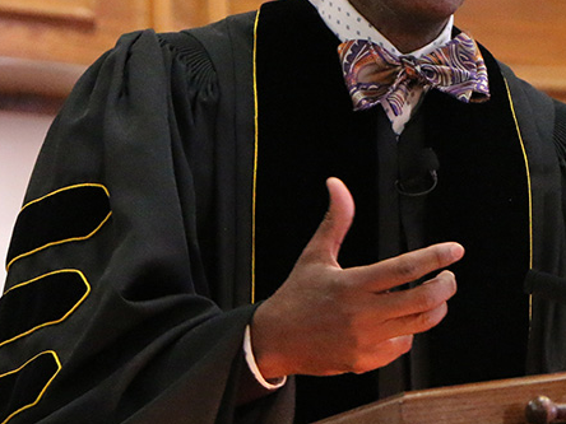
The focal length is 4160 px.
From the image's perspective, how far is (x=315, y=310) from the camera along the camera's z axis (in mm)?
3856

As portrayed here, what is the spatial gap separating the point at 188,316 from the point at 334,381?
888mm

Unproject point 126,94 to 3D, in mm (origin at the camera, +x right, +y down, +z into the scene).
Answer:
(-196, -147, 5229)

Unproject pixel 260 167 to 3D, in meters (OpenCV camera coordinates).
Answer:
(-0.03, -0.06, 5.51)

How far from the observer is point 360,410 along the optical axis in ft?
11.0

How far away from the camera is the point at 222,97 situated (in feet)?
18.3

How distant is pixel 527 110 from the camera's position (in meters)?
6.12

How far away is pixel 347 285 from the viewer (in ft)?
12.4

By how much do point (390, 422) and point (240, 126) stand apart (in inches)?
91.8

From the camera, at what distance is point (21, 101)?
11505 mm

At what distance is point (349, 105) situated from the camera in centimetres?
575

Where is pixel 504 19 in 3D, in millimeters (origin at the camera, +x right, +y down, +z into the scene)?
(674, -587, 12645)

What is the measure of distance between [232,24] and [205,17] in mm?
5947

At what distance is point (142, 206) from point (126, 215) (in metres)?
0.04

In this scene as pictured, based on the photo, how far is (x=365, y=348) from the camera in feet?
12.7

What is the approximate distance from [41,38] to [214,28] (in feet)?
16.7

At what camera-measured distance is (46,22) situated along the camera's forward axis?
35.9ft
